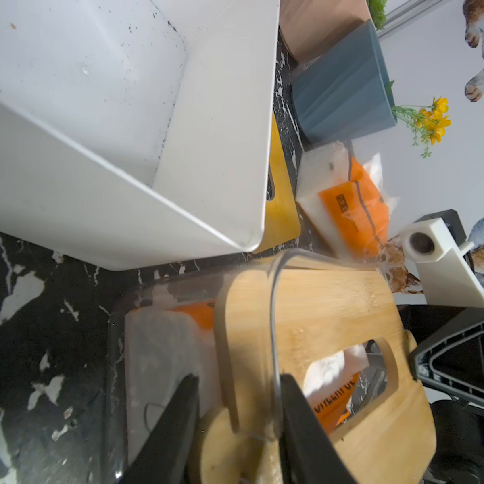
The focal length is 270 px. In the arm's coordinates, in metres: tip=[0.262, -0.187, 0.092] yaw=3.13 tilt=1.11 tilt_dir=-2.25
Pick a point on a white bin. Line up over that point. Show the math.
White bin: at (59, 165)
Going straight down, the gripper lands at: (172, 378)
Offset right in the image ~ -0.067 m
Offset up in the image ~ 0.053 m
Image right, in the arm's axes = (cos(yaw), sin(yaw)) = (cos(3.13), sin(3.13)) = (-1.000, 0.012)
Image up, in the arm's axes = (-sin(yaw), cos(yaw)) = (-0.012, -1.000)
Move = offset right * image right + offset up * image up = -0.067 * (-1.000, 0.012) + 0.053 * (-0.012, -1.000) = (0.066, -0.054) m
Goal = tip + move = (0.262, -0.187) + (0.066, -0.054) = (0.328, -0.241) m
Length of the move = sqrt(0.066**2 + (-0.054)**2) = 0.085 m
Lined up before the move (within 0.02 m)? 0.085 >= 0.02, so no
